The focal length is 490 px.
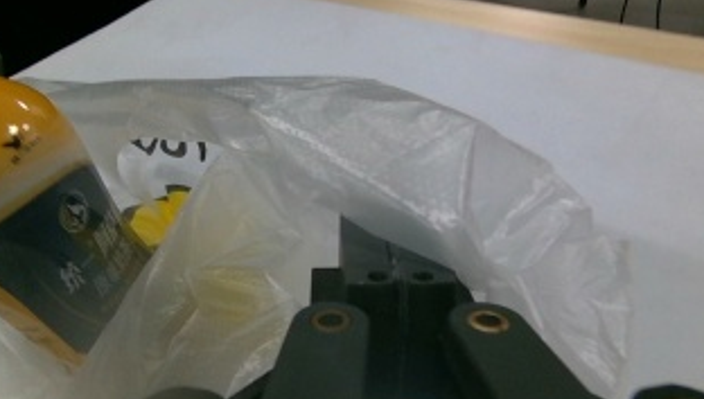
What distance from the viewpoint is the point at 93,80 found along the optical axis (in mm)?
433

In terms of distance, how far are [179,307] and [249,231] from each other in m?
0.04

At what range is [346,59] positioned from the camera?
1.229 ft

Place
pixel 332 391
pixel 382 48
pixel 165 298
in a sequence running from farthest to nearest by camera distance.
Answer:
1. pixel 382 48
2. pixel 165 298
3. pixel 332 391

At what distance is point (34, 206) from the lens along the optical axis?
5.22 inches

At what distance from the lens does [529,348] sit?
6.4 cm

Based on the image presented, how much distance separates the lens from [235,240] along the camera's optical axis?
17.4 centimetres

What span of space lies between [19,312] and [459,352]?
0.14 metres

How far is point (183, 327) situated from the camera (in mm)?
171

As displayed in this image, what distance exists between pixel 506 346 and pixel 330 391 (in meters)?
0.03

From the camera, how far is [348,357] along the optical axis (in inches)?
2.44

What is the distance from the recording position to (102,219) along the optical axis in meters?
0.16

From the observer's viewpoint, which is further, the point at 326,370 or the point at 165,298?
the point at 165,298

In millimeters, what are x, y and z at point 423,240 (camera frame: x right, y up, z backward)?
(13, -8, -93)

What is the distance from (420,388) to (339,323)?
0.062 ft

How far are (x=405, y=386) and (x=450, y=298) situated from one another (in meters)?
0.02

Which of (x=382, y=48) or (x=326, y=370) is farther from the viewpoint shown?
(x=382, y=48)

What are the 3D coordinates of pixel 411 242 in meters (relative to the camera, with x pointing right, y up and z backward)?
(0.011, -0.008, -0.095)

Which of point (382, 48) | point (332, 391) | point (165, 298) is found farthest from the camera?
point (382, 48)

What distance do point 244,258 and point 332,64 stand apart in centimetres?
23.6

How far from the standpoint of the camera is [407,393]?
0.257 feet

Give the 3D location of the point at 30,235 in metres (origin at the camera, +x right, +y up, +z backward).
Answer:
(-0.091, -0.010, -0.134)
